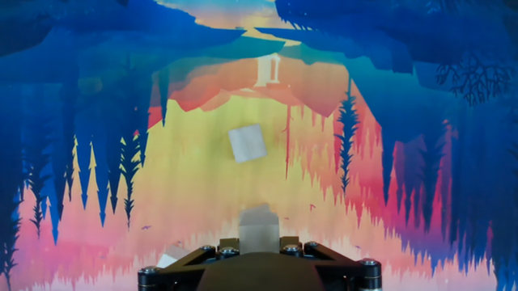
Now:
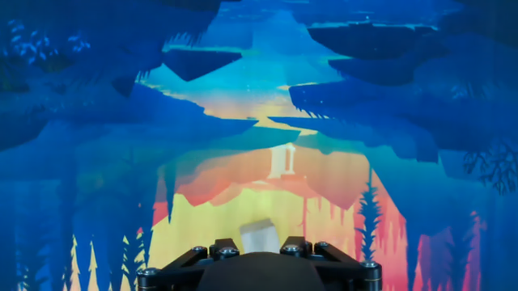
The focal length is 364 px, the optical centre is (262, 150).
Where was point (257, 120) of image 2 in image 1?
[245, 30]
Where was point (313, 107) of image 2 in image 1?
[298, 19]
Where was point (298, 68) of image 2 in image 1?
out of view
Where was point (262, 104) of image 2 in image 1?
[250, 15]
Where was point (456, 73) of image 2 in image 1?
out of view
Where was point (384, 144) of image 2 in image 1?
[362, 55]
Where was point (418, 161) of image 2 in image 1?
[394, 72]
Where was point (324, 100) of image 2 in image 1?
[307, 12]
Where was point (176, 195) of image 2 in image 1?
[169, 100]
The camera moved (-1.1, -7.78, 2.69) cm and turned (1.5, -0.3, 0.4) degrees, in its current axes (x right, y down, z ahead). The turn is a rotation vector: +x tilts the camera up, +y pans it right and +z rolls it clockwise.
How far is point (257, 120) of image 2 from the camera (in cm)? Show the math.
Match in image 1: (245, 30)
Lens distortion: small
Without the rotation = (245, 30) rotated by (-1.5, 0.3, -0.4) degrees = (246, 41)
Disparity in y = 41 − 120 = -79 px
Pixels from centre = 41 − 150 = -109 px
Depth = (focal length × move down − pixels from centre × move ahead) ÷ disparity = (364 × (-7.78) − (-109) × 2.69) ÷ (-79) = (-2831.92 − (-293.21)) ÷ (-79) = -2538.71 ÷ (-79) = 32.1 cm
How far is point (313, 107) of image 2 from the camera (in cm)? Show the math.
Match in image 1: (298, 19)
Lens distortion: small
Without the rotation = (298, 19) rotated by (-1.5, 0.3, -0.4) degrees = (299, 29)
Disparity in y = 29 − 107 = -78 px
Pixels from centre = 29 − 150 = -121 px
Depth = (focal length × move down − pixels from centre × move ahead) ÷ disparity = (364 × (-7.78) − (-121) × 2.69) ÷ (-78) = (-2831.92 − (-325.49)) ÷ (-78) = -2506.43 ÷ (-78) = 32.1 cm
